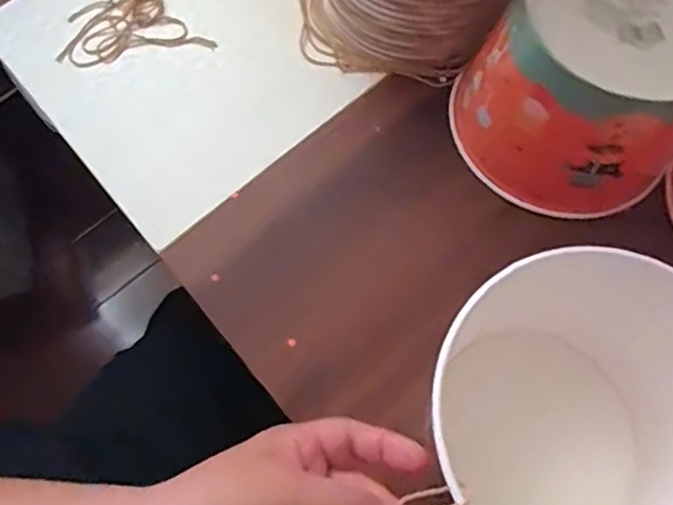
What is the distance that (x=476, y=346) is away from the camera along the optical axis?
402 millimetres

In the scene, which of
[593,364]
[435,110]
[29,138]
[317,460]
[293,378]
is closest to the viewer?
[317,460]

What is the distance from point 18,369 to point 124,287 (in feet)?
0.799

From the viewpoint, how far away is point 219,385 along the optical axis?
0.574 m

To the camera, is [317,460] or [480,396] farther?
[480,396]

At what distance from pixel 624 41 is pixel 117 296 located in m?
0.984

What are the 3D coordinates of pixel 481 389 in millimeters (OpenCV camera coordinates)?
(86, 82, 403)

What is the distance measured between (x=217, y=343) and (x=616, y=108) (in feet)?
1.253

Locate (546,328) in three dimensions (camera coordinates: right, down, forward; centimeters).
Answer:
(12.1, 4.3, 38.7)

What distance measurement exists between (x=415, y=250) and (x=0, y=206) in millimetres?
824

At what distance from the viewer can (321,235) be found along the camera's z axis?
1.550ft

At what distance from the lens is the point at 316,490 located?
28.5cm

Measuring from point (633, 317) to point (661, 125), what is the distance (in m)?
0.116

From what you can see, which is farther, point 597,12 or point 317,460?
point 597,12

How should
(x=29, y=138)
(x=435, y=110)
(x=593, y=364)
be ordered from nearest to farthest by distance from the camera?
(x=593, y=364) < (x=435, y=110) < (x=29, y=138)

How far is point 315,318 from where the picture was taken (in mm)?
452

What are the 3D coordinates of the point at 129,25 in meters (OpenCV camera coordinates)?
(-0.183, -0.200, 0.526)

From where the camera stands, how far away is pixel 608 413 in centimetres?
37.8

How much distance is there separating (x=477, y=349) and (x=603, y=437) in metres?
0.080

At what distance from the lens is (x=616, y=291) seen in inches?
14.25

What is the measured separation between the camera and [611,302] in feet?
1.200

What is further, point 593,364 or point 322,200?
point 322,200

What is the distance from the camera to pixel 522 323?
392mm
